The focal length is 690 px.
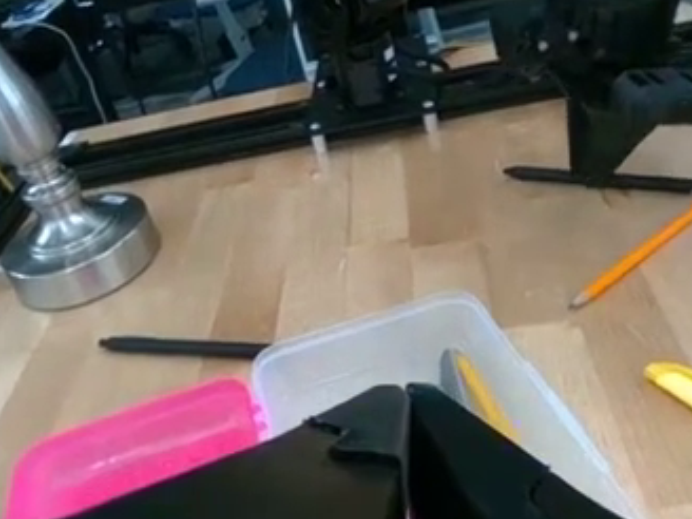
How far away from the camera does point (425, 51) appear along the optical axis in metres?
0.684

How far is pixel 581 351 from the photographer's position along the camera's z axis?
389mm

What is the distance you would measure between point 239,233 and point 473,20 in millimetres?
560

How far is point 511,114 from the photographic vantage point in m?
0.658

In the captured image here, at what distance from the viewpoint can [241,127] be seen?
728 mm

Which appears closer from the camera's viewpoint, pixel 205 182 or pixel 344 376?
pixel 344 376

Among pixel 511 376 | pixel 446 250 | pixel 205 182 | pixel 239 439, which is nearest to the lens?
pixel 511 376

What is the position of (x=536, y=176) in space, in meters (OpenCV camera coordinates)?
(0.150, -0.065, 0.548)

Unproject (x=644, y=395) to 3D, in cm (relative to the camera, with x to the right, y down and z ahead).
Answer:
(15.5, 7.1, 35.4)

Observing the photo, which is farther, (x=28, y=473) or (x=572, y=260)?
(x=572, y=260)

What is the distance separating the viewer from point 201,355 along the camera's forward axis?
0.456 metres

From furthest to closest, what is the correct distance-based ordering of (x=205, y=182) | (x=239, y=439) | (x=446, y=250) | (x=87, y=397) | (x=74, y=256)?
1. (x=205, y=182)
2. (x=74, y=256)
3. (x=446, y=250)
4. (x=87, y=397)
5. (x=239, y=439)

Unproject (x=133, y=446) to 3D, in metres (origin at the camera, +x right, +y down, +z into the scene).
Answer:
(-0.121, 0.106, 0.379)

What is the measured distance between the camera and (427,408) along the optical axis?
0.095 metres

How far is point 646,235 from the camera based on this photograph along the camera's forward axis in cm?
46.3

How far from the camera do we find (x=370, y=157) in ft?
2.121

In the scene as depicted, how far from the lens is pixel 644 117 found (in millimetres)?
392

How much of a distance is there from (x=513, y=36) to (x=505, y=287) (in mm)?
157

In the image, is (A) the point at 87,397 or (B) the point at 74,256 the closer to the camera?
(A) the point at 87,397

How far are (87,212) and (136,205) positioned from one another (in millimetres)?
41

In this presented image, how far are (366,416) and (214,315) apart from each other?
41.6 cm

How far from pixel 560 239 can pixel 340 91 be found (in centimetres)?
29.9

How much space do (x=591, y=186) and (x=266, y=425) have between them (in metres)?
0.320
